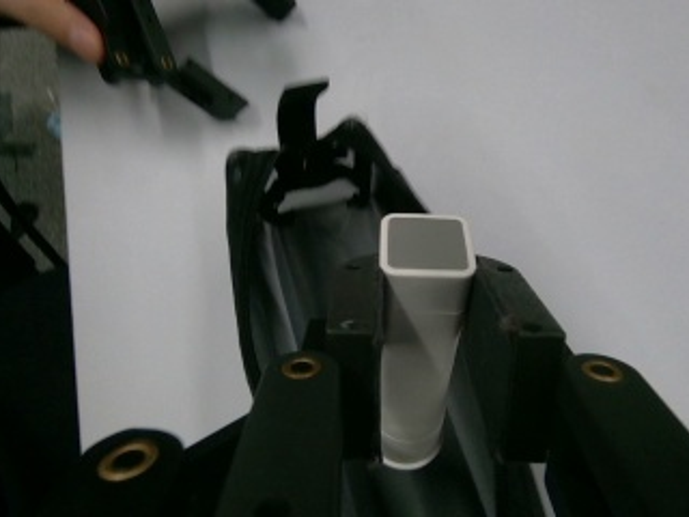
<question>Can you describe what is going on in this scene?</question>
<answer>A black gripper is holding a white, square-ended object upright above a dark, open, pouch-like container on a white surface. Part of a hand and another black jointed piece can be seen at the upper left. A strip of floor and some dark shapes show along the left edge.</answer>
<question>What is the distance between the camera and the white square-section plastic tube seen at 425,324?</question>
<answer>about 10.0 centimetres</answer>
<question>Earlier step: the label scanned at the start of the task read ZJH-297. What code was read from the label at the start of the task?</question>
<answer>The label's code was ZJH-297.</answer>
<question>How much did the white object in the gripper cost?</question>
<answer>Can't tell from the photo.</answer>
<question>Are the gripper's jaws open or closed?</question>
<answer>Partly closed, around an object.</answer>
